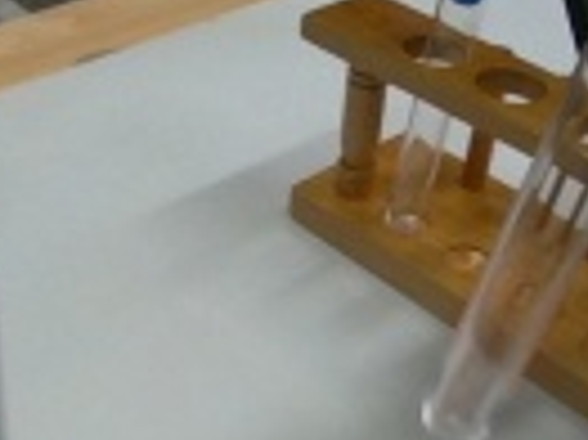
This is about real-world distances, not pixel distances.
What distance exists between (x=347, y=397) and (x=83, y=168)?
16.2cm

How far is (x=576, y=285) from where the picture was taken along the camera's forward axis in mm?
338

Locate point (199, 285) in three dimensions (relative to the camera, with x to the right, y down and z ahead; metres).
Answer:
(-0.034, 0.024, 0.351)

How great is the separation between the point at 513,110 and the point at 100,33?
0.316m

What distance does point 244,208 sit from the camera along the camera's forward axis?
1.276ft

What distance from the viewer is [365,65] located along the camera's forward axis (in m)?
0.323

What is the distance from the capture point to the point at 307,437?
0.966 feet

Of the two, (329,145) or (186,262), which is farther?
(329,145)

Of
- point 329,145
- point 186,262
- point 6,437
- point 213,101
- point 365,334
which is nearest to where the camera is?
point 6,437

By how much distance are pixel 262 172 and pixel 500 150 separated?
105 millimetres

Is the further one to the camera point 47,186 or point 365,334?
point 47,186

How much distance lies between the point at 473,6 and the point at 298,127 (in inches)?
5.99

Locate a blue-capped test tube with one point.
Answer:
(522, 271)

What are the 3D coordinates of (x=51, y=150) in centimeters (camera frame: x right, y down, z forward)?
(-10.2, -2.9, 41.6)

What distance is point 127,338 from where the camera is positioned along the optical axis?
32.6cm

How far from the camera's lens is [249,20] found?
20.69 inches

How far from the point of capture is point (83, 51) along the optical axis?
1.740 feet

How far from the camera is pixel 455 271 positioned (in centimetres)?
34.2
